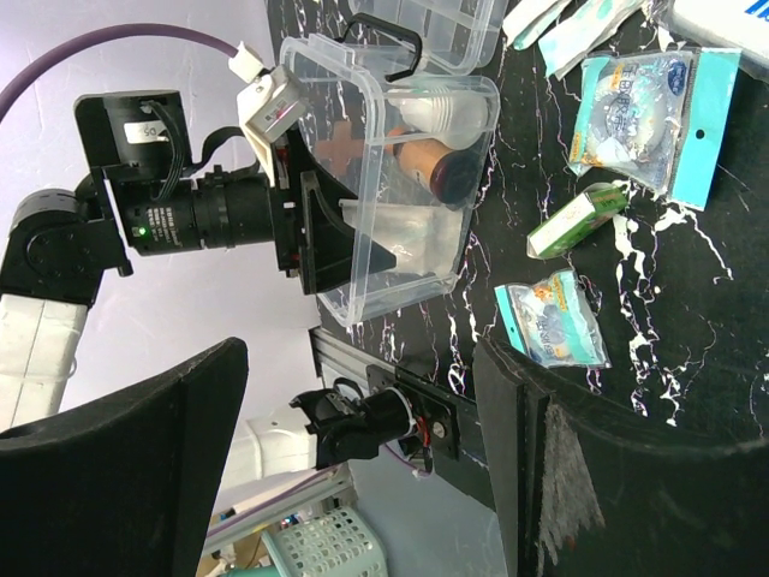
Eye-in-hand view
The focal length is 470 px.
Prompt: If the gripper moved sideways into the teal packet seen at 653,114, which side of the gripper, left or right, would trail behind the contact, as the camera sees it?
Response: Left.

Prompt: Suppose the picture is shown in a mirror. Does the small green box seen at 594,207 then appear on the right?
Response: No.

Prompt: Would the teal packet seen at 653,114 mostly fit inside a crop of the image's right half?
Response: Yes.

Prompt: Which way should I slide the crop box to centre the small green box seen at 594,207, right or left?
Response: Right.

